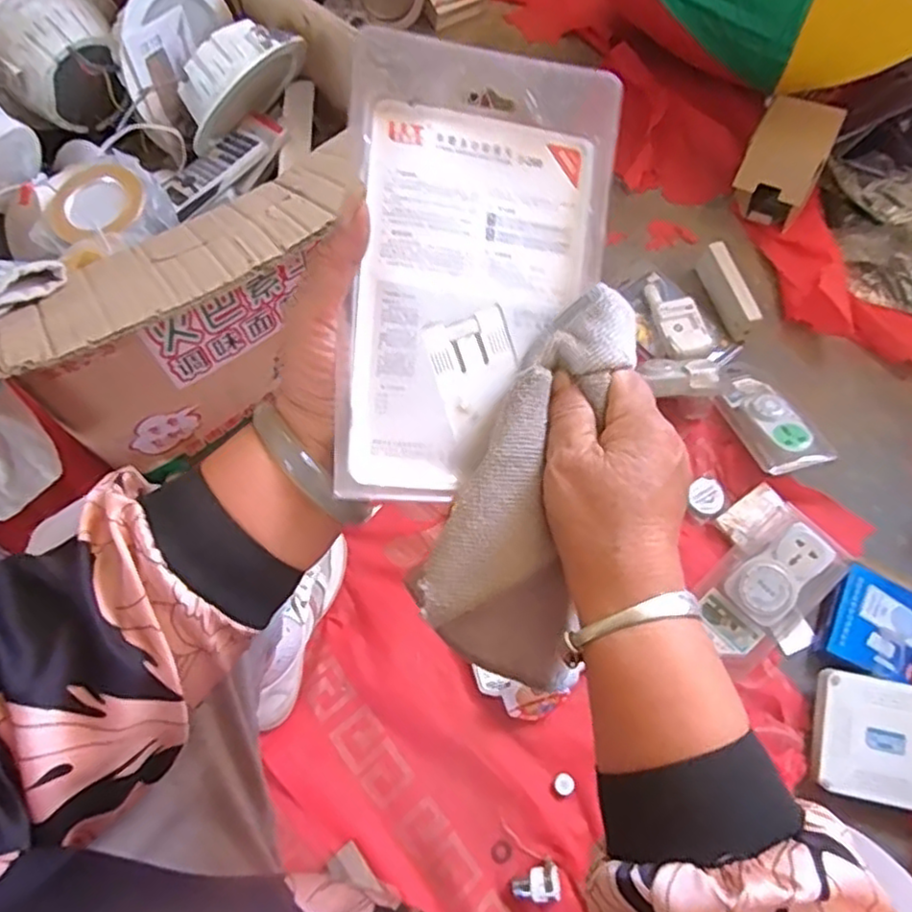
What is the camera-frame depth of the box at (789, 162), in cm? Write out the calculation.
Edges: (809, 100), (755, 223)
True size across the view ≈ 20.2 cm
Apparent size = √((809 - 755)² + (223 - 100)²) = 134 px
Focal length ≈ 670 px
Depth = focal length × true size / apparent size = 670 × 20.2 / 134 = 101.0 cm
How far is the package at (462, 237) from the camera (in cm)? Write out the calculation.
Edges: (489, 48), (440, 502)
True size across the view ≈ 21.3 cm
Apparent size = √((489 - 440)² + (502 - 48)²) = 457 px
Depth = focal length × true size / apparent size = 670 × 21.3 / 457 = 31.2 cm
